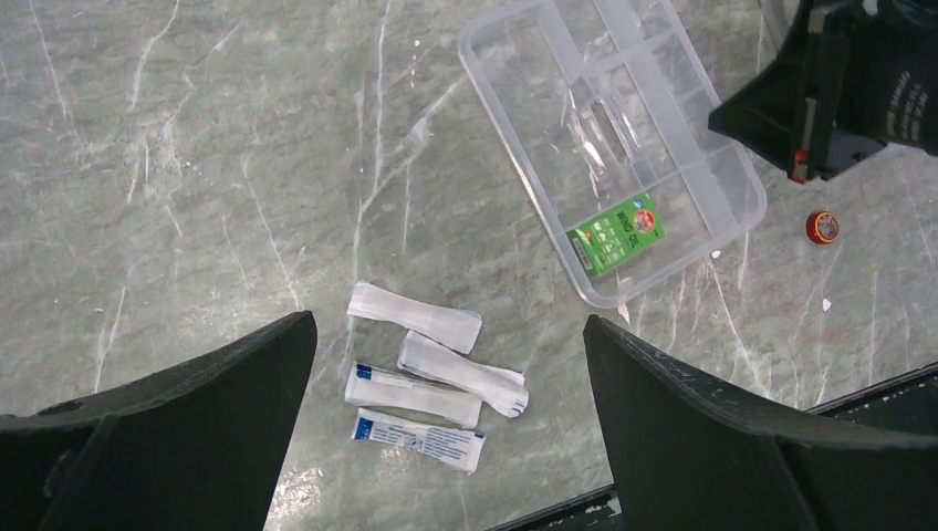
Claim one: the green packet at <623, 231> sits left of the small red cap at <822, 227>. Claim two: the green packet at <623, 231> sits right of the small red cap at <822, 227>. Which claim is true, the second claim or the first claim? the first claim
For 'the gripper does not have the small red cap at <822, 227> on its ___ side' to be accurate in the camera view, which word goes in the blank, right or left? left
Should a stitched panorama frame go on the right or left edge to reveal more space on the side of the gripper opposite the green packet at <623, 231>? left
